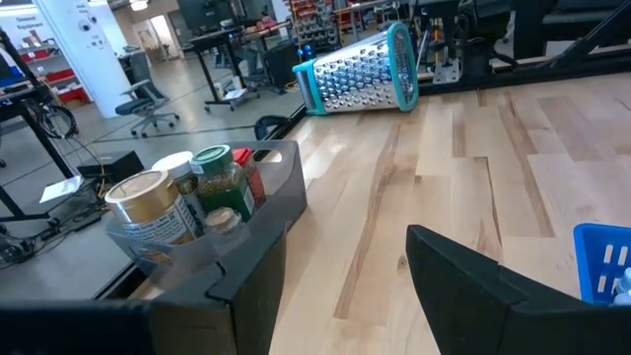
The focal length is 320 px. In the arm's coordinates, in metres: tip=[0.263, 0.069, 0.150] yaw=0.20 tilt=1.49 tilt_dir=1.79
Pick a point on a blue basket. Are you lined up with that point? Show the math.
Blue basket: at (601, 241)
Where the gripper would land if lowered vertically: below the picture
Gap right in the picture ≈ 0.158 m
Gap up in the picture ≈ 0.080 m
Picture right, in the arm's axes = (cos(yaw), sin(yaw)) = (cos(0.20), sin(0.20)) = (0.980, 0.199)
Picture up, in the arm's axes = (-sin(yaw), cos(yaw)) = (-0.199, 0.980)
Move = gap right × picture right + gap up × picture up = 0.158 × (0.980, 0.199) + 0.080 × (-0.199, 0.980) = (0.139, 0.110) m
New position = tip + move = (0.263, 0.069) + (0.139, 0.110) = (0.402, 0.179) m
Length of the move = √(0.139² + 0.110²) = 0.177 m
Lined up (within 0.02 m)? 0.177 ≥ 0.02, so no
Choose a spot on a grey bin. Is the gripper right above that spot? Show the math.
Grey bin: at (191, 255)
Where the gripper would land if lowered vertically: below the picture
Gap right in the picture ≈ -0.139 m
Gap up in the picture ≈ 0.128 m
Picture right, in the arm's axes = (cos(yaw), sin(yaw)) = (cos(0.20), sin(0.20)) = (0.980, 0.199)
Picture up, in the arm's axes = (-sin(yaw), cos(yaw)) = (-0.199, 0.980)
Move = gap right × picture right + gap up × picture up = -0.139 × (0.980, 0.199) + 0.128 × (-0.199, 0.980) = (-0.162, 0.098) m
New position = tip + move = (0.263, 0.069) + (-0.162, 0.098) = (0.101, 0.167) m
Length of the move = √((-0.162)² + 0.098²) = 0.189 m
Lined up (within 0.02 m)? 0.189 ≥ 0.02, so no
